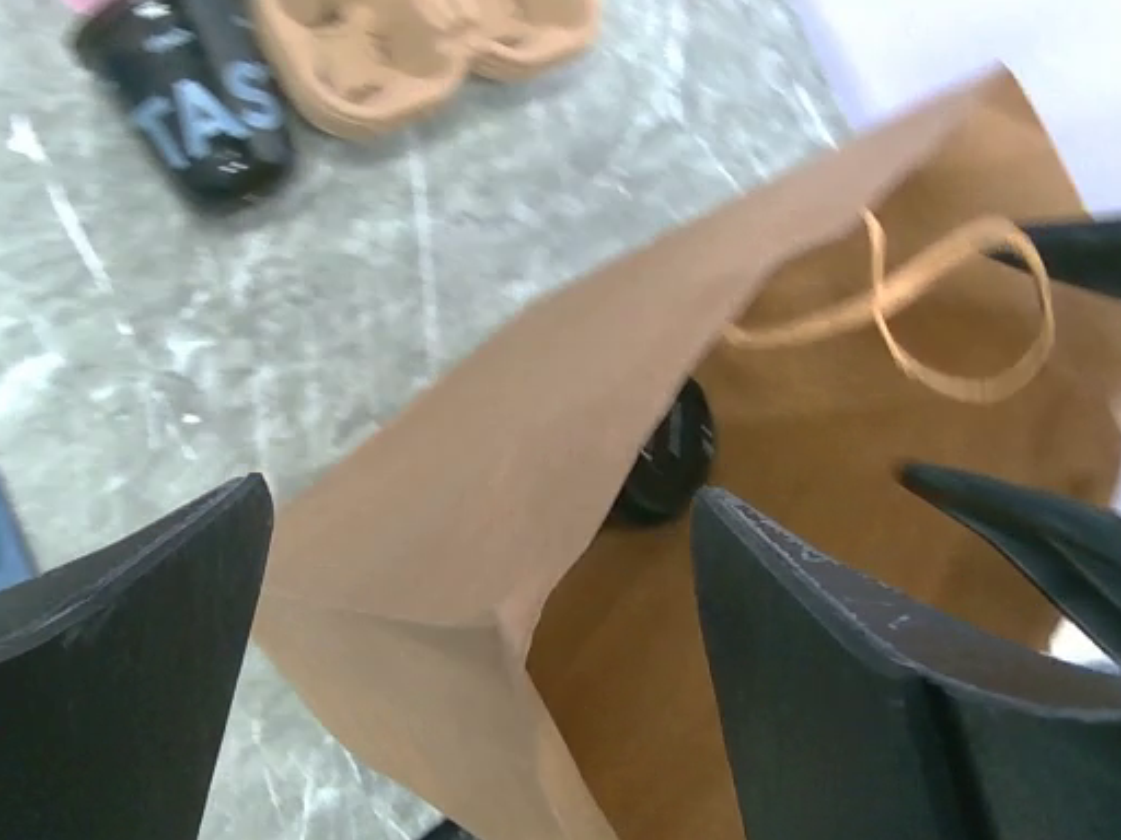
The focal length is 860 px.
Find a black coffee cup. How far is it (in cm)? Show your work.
Location: (176, 53)
Edge pixels: (134, 125), (264, 61)
Size in pixels = √((264 − 134)² + (125 − 61)²) = 145 px
Actual size ≈ 7.0 cm
Depth = focal length × actual size / size in pixels = 860 × 7.0 / 145 = 41.5 cm
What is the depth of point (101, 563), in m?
0.10
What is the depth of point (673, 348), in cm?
22.6
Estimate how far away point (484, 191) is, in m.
0.55
